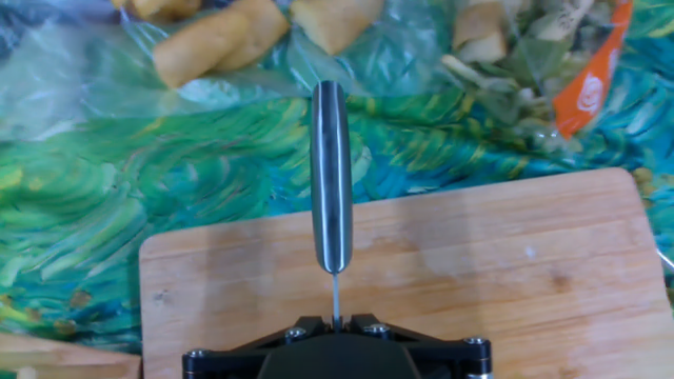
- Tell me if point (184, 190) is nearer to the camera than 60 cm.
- Yes.
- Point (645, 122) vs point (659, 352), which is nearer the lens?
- Point (659, 352).
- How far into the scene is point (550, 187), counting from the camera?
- 32 cm.
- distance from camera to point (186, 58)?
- 34 cm.
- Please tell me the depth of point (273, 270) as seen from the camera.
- 31 cm.
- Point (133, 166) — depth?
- 33 cm.
